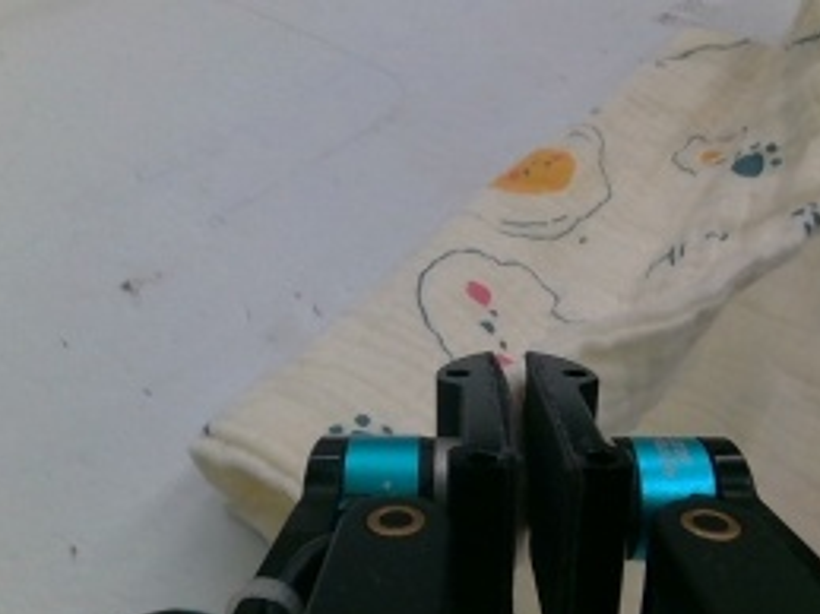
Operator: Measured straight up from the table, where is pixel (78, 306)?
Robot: 0.0 centimeters
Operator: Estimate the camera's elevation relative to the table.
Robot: 15.6 centimeters
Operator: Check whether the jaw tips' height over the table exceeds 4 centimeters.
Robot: yes
